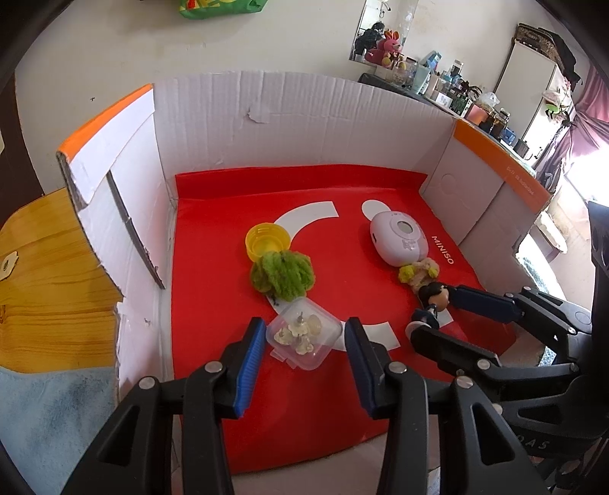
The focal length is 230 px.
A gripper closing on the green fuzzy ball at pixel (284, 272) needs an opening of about 1.5 in.
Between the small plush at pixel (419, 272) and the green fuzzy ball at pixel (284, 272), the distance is 4.0 in.
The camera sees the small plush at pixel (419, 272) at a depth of 6.2 in.
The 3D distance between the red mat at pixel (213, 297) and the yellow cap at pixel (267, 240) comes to 2.0 in.
